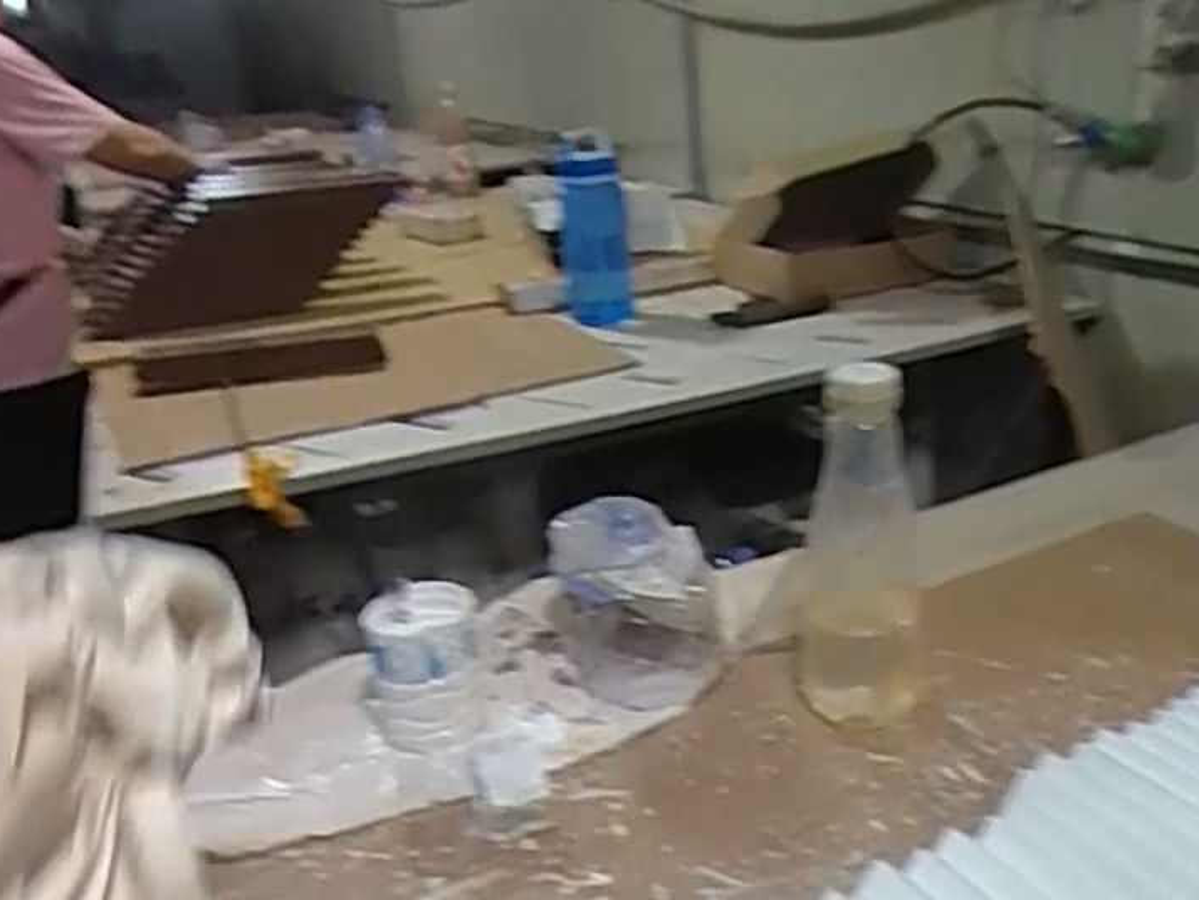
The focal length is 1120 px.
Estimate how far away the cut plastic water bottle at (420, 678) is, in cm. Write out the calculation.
Opposite edges: (420, 580), (420, 754)
Real size ≈ 11.1 cm
Size in the image = 754 − 580 = 174 px
Depth = focal length × real size ÷ size in the image = 1120 × 11.1 ÷ 174 = 71.4 cm
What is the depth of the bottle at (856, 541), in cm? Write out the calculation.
Opposite edges: (856, 362), (856, 723)
Real size ≈ 22.2 cm
Size in the image = 723 − 362 = 361 px
Depth = focal length × real size ÷ size in the image = 1120 × 22.2 ÷ 361 = 68.9 cm
